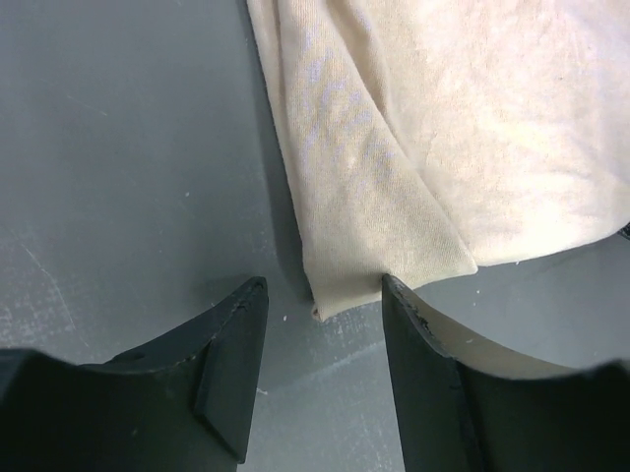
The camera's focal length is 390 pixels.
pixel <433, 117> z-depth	6.1 in
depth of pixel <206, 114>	5.6 in
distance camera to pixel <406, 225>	5.6 in
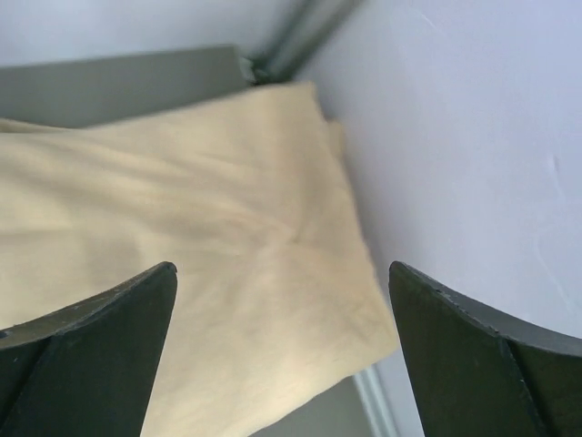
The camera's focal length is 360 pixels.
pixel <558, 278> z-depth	6.2 in
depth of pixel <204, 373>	7.9 in
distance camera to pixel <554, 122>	5.5 in
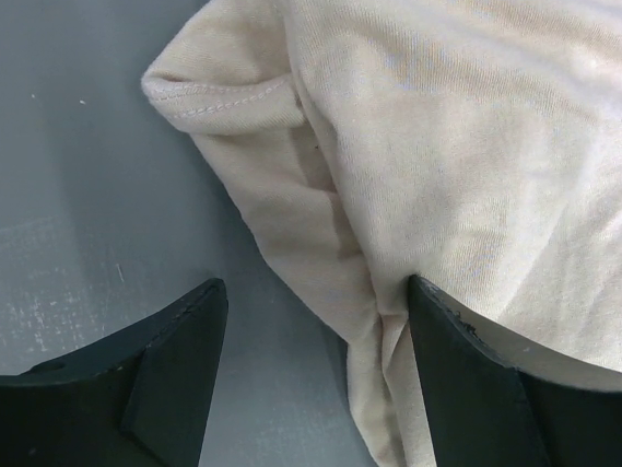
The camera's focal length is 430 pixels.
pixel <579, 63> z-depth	5.2 in
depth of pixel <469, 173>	5.1 in
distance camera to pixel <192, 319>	4.4 in
